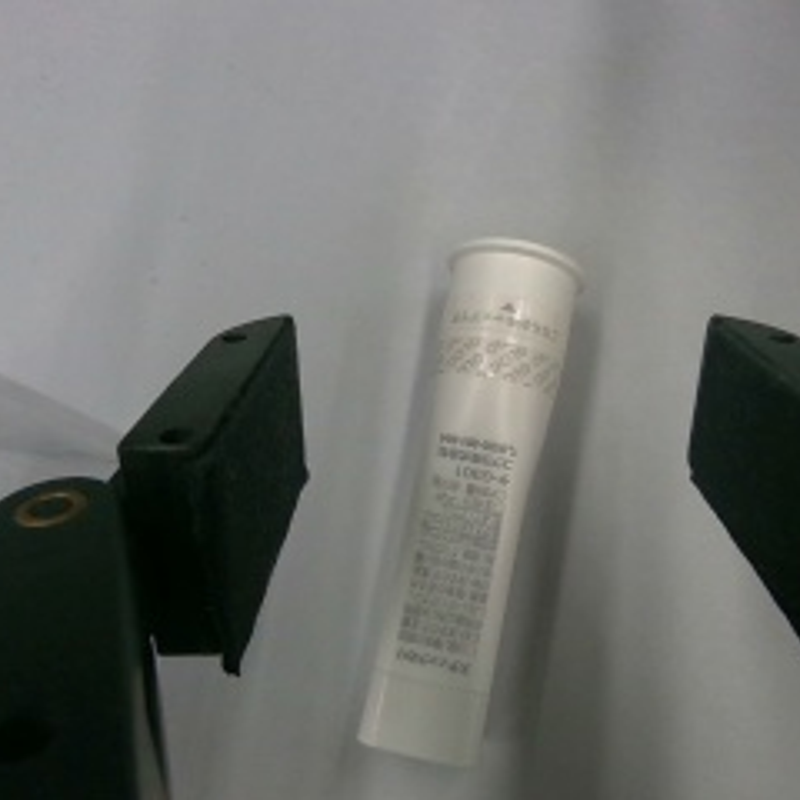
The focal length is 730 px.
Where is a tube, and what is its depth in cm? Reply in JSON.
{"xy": [468, 518], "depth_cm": 12.2}
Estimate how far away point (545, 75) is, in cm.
16.8
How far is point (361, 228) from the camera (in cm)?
16.2
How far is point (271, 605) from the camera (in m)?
0.143
